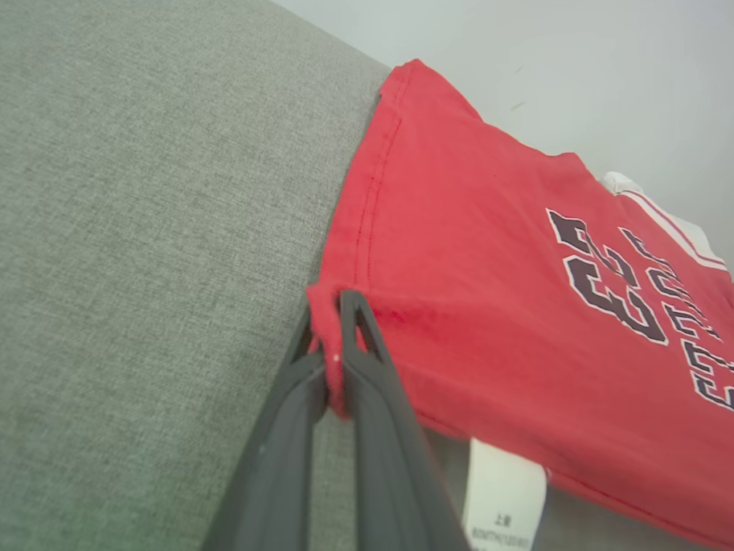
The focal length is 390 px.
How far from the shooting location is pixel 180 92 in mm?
181

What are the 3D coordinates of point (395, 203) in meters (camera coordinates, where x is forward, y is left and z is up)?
(0.204, -0.014, 0.036)

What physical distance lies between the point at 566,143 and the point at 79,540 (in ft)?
2.269

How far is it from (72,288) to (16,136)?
67 mm

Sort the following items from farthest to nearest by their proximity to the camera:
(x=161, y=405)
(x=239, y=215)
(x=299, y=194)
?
(x=299, y=194), (x=239, y=215), (x=161, y=405)

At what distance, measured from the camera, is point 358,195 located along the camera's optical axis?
0.630ft

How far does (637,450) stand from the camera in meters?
0.172

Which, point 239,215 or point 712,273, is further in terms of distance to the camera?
point 712,273

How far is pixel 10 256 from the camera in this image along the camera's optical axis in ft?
0.347

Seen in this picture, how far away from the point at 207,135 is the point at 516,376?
16.9 cm

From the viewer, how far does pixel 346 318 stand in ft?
0.314

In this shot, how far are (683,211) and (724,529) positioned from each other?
0.651 meters

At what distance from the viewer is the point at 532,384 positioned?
6.52 inches

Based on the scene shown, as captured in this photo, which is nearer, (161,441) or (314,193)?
(161,441)

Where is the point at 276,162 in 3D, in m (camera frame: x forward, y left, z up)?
(0.183, 0.043, 0.053)

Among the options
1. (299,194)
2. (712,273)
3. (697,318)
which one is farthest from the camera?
(712,273)

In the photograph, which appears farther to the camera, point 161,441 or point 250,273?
point 250,273

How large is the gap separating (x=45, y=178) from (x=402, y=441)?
5.70 inches

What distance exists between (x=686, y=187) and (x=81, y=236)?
807 mm

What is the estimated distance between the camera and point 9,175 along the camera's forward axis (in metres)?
0.118

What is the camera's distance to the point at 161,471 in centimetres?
9.9

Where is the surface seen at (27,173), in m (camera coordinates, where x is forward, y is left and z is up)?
(0.122, 0.116, 0.035)

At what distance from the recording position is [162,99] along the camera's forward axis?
0.172m
